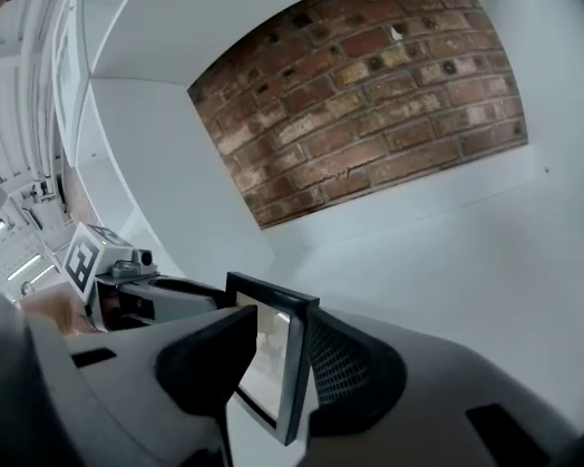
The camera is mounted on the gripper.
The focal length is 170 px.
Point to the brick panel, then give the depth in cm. 370,87, 27.7 cm
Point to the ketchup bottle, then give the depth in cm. I can't answer that: there isn't a ketchup bottle in the photo.
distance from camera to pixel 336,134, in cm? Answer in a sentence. As far as I can tell, pixel 336,134 is 35.0 cm from the camera.
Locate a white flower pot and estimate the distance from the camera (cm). I don't see the white flower pot anywhere in the frame.
